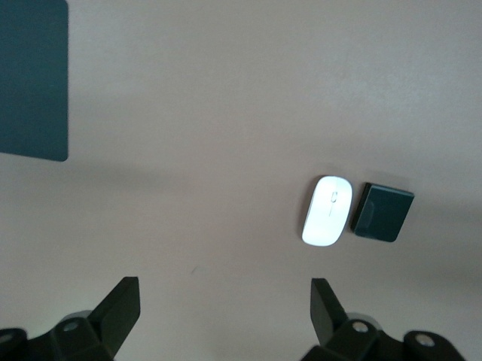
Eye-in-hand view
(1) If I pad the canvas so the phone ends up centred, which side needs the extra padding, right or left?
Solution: Right
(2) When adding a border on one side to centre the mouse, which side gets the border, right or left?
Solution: Right
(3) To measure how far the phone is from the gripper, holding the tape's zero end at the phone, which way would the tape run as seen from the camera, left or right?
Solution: Left
